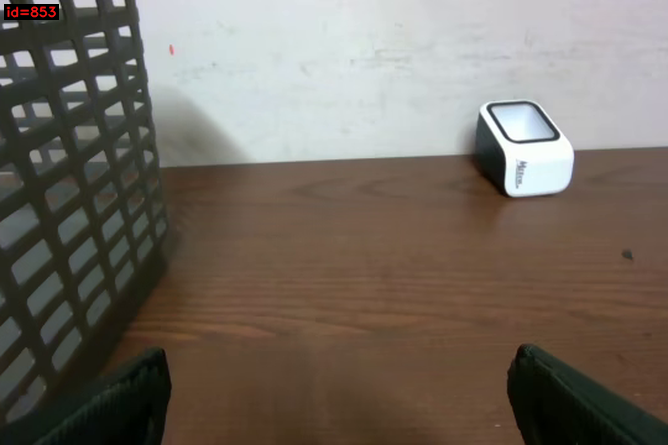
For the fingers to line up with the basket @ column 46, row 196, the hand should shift 0.163 metres to the left.
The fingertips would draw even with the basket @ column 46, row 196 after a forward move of 0.136 metres.
